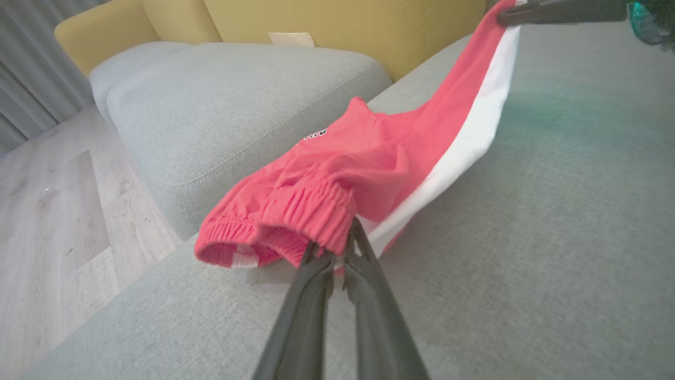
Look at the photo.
I'd like to know how much farther pixel (68, 87) is than pixel (124, 84) from where the camera is. Use a full sentence.
=> Along the optical axis, pixel (68, 87) lies beyond pixel (124, 84) by 138.7 cm.
So how far is pixel (428, 116) from pixel (444, 266)? Use a full sentence.
=> Pixel (444, 266) lies at a distance from pixel (428, 116) of about 12.8 cm.
Next, the distance between pixel (176, 34) and pixel (147, 221). Tell me briefly.
=> The Euclidean distance from pixel (176, 34) to pixel (147, 221) measures 132.5 cm.
Pick the farther one: pixel (444, 266) or pixel (147, 221). Use a full sentence.
=> Between pixel (444, 266) and pixel (147, 221), the greater distance from the camera belongs to pixel (147, 221).
What is the distance between pixel (97, 224) and pixel (68, 87), measured point to point? Use a full sentence.
=> The actual distance between pixel (97, 224) and pixel (68, 87) is close to 243.0 cm.
depth of pixel (176, 34)
Tell me briefly.
=> Pixel (176, 34) has a depth from the camera of 155.7 cm.
farther from camera: pixel (428, 116) than pixel (97, 224)? Reply YES or NO.
=> NO
